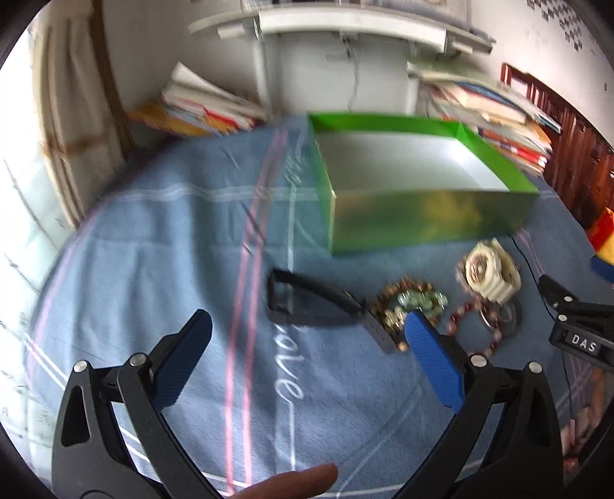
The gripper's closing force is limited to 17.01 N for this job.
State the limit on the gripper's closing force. 17.01 N
I'm trying to tell which is farther from the camera, the point at (491, 273) or the empty green box at (422, 215). The empty green box.
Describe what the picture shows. A black gripper reaches over a blue patterned cloth holding a green open box, a black band-like object and some beaded jewellery, with stacks of papers and books behind.
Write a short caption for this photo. A gripper hovers over jewellery and an open box on a cloth-covered surface.
what is distance of point (347, 95) to the camera
Give it in m. 0.505 metres.
Do you think point (399, 248) or point (289, 114) is closer to the camera? Point (399, 248).
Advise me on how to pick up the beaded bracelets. Grip the beads gently and lift slowly so the strands don't snag or snap.
